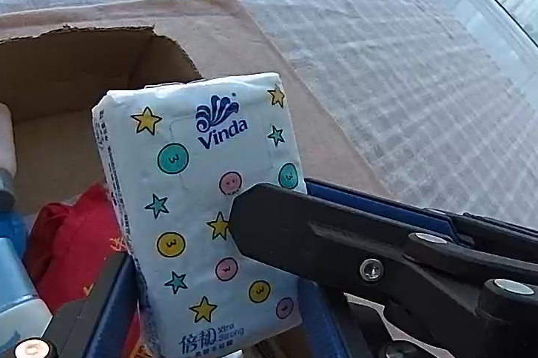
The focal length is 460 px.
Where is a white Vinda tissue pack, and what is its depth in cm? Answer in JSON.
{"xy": [181, 148], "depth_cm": 10.7}
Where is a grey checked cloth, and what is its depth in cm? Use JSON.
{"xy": [420, 98], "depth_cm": 54.3}
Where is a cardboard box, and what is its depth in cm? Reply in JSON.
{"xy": [50, 78], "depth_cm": 25.7}
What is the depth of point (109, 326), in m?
0.09
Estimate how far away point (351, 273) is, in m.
0.09
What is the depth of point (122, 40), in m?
0.27
